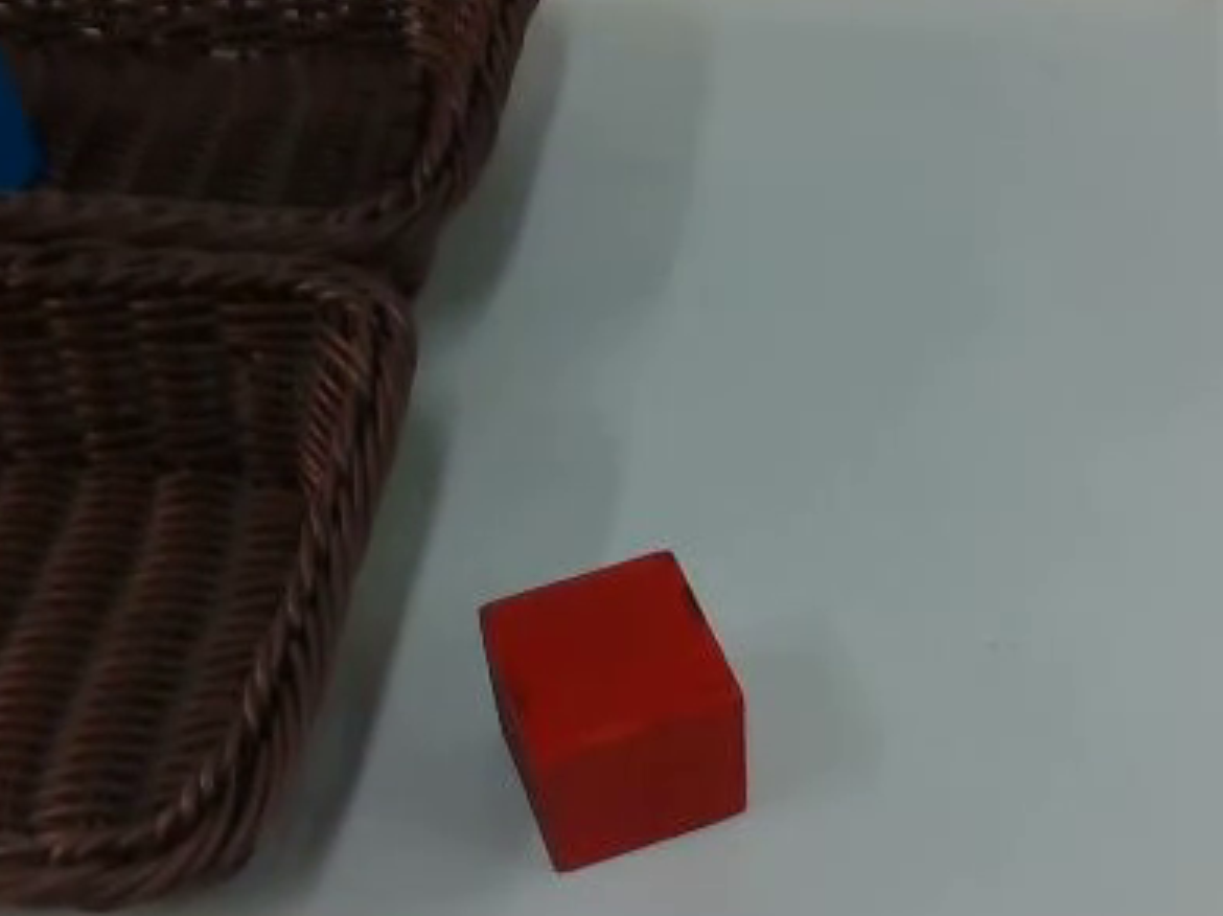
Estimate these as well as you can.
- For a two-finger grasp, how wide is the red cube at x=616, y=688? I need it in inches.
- 2.1 in
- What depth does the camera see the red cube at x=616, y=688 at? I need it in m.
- 0.431 m
